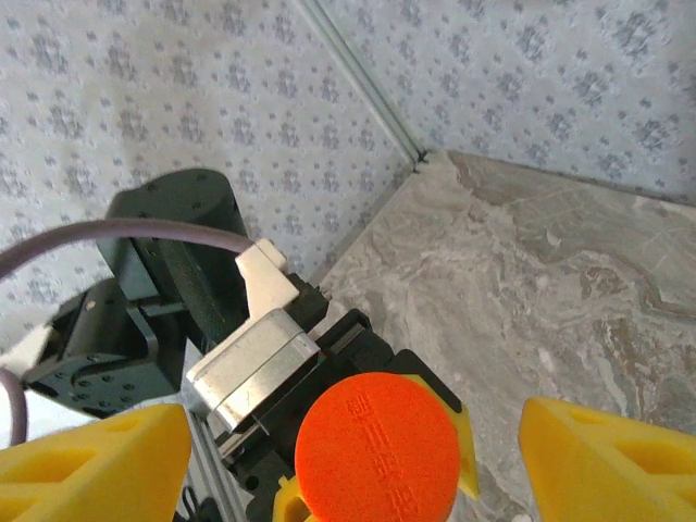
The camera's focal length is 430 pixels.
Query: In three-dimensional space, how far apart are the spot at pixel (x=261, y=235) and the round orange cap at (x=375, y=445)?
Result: 72.9 centimeters
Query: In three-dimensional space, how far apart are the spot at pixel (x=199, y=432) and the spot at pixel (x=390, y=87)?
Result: 75.5 centimeters
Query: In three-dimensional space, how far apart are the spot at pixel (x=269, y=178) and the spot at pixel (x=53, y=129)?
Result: 33.6 centimeters
